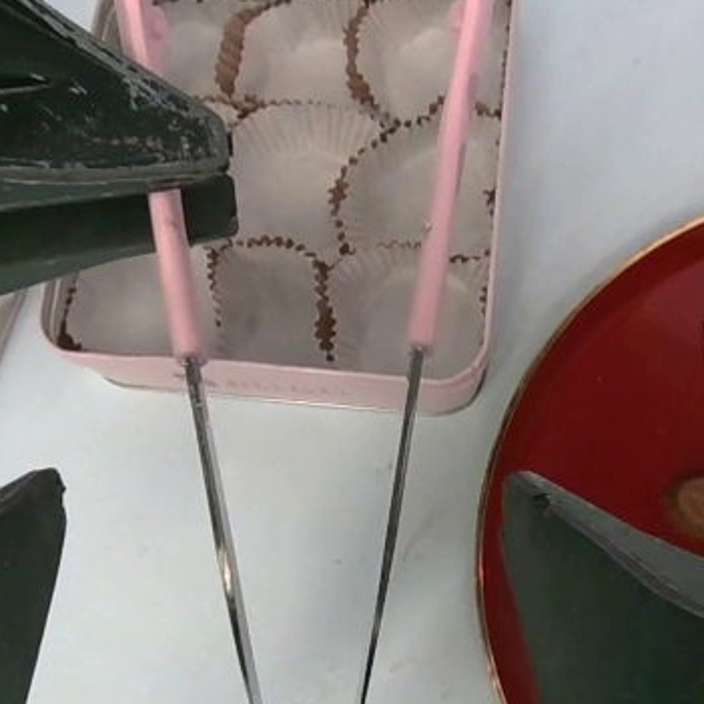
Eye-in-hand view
Q1. Figure out the distance from the fingertips to the square pinkish metal tin seen at column 277, row 384. (Unit: inches) Number only. If it isn't there, say n/a.
A1. 6.6

